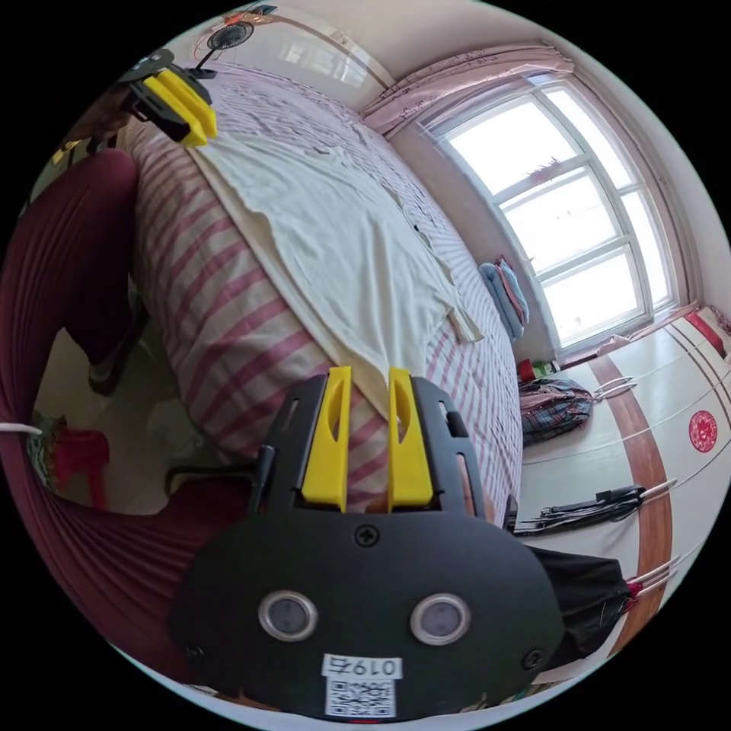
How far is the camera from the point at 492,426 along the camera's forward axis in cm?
49.8

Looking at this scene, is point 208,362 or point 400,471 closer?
point 400,471

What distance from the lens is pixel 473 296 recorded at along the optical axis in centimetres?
89.4

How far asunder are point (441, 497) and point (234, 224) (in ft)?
0.869

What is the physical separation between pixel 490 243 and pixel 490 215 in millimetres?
266

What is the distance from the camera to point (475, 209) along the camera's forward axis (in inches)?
58.12

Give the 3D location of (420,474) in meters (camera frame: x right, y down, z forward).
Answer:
(0.018, 0.034, 0.064)

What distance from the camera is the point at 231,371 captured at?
0.189m

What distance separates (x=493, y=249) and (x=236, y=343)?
7.295 feet

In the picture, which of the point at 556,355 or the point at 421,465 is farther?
the point at 556,355

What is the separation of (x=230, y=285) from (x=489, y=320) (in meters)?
1.147

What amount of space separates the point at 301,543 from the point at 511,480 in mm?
725

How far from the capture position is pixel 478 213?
4.882 ft

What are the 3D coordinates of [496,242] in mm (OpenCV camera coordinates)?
(1210, -1177, 1559)

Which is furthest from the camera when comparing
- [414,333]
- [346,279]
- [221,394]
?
[414,333]

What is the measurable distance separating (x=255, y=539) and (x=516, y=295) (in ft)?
6.105

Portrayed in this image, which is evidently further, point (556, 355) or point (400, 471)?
point (556, 355)

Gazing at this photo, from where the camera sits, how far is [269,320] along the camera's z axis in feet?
0.589

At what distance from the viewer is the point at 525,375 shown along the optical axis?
1.835 m

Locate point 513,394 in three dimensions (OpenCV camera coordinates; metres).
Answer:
(0.694, 0.112, 0.866)

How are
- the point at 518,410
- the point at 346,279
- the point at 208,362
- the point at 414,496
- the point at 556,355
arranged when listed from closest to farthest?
the point at 414,496
the point at 208,362
the point at 346,279
the point at 518,410
the point at 556,355

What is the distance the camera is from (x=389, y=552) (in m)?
0.040

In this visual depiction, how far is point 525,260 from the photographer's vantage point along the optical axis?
5.157 feet
